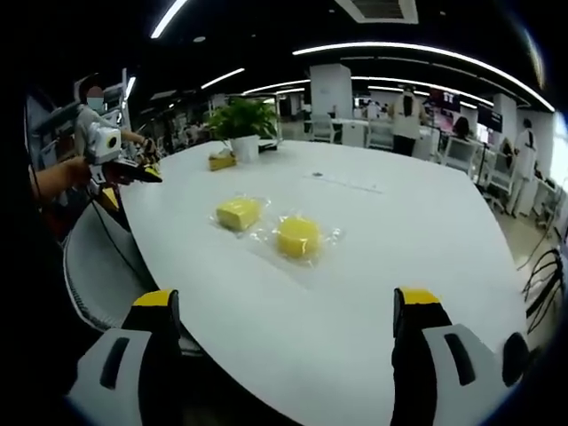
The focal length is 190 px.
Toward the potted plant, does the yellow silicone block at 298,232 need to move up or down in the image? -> Up.
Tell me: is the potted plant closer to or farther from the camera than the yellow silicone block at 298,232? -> Farther.
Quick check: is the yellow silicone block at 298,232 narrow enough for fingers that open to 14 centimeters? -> Yes.
